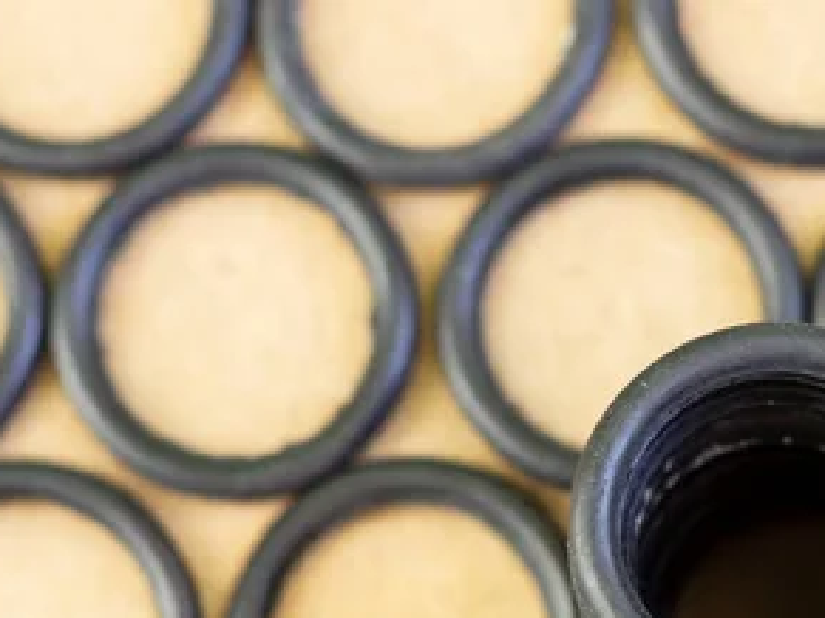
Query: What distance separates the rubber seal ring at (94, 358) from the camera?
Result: 21.5 centimetres
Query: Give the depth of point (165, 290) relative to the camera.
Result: 21.6 centimetres
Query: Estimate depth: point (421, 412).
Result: 21.5 centimetres
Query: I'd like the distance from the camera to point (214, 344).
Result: 21.5 centimetres
